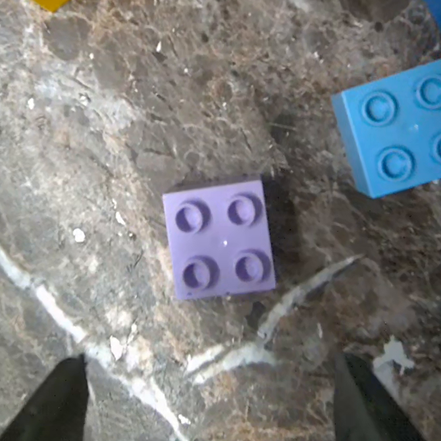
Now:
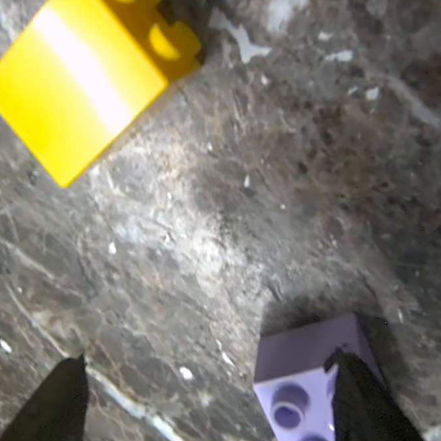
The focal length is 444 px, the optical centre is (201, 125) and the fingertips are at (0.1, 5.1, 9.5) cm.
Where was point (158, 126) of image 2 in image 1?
out of view
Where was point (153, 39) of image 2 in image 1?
out of view
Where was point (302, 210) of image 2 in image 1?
[201, 74]
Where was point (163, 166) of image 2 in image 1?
[90, 29]
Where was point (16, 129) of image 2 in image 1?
out of view
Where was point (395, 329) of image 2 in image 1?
[267, 186]
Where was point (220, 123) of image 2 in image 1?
out of view
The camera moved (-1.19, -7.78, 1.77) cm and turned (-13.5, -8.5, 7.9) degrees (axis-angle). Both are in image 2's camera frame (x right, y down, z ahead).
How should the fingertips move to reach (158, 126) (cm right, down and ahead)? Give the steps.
Same point in image 1: out of view, so can't triangulate
Estimated depth: about 13.5 cm
Right of the camera = (x - centre x) * depth / focal length = (158 - 201) * 13.5 / 444 = -1.3 cm
Down from the camera = (y - centre y) * depth / focal length = (126 - 125) * 13.5 / 444 = 0.0 cm
Offset = (right, down, depth) - fingertips = (-1.3, 0.0, 13.5) - (0.1, 5.1, 9.5) = (-1.4, -5.1, 4.0) cm
Between the fingers? no
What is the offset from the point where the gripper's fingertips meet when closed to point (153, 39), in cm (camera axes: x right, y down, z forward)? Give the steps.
Same point in image 1: out of view, so can't triangulate
Estimated depth: about 10.1 cm
Right of the camera: about -1.1 cm
Down from the camera: about -1.8 cm
Offset = (right, down, depth) - fingertips = (-1.1, -1.8, 10.1) - (0.1, 5.1, 9.5) = (-1.2, -6.9, 0.6) cm
Between the fingers? no
